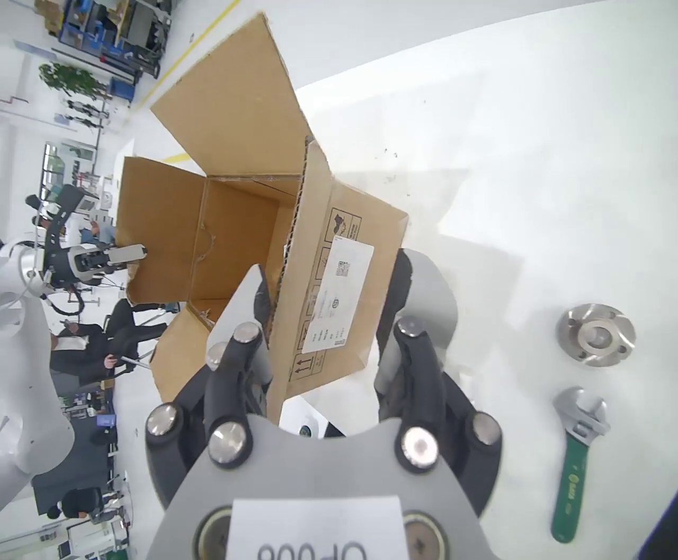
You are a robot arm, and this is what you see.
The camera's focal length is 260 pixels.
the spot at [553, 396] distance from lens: 23 centimetres.
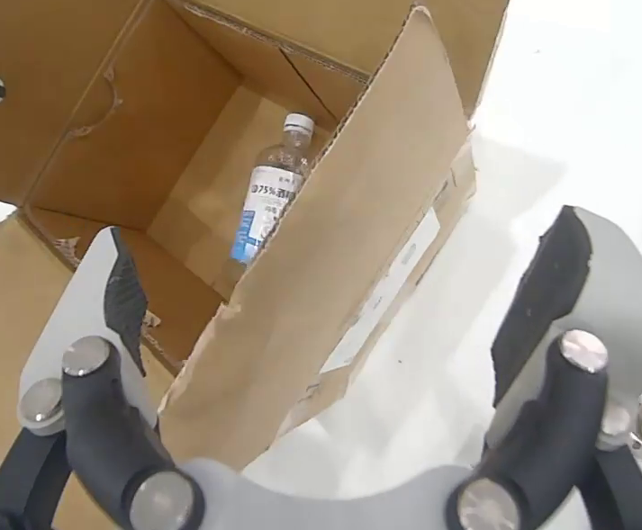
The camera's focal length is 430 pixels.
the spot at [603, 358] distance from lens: 7 centimetres.
